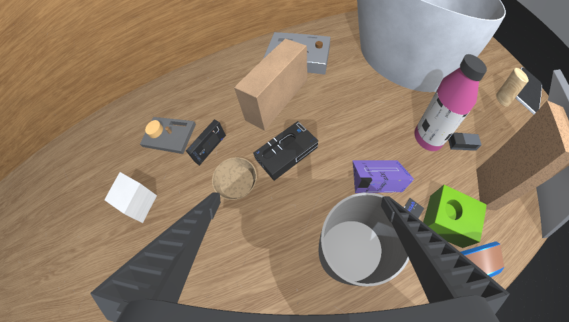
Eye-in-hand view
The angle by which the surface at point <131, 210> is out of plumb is 0°.
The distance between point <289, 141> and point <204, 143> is 115 millimetres.
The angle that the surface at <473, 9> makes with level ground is 83°.
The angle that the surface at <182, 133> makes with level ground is 0°.
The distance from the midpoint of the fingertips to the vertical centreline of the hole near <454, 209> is 180 millimetres.
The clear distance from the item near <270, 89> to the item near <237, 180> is 57 millimetres.
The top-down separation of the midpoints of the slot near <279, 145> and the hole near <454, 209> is 233 millimetres.
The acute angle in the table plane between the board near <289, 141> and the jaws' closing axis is 40°.
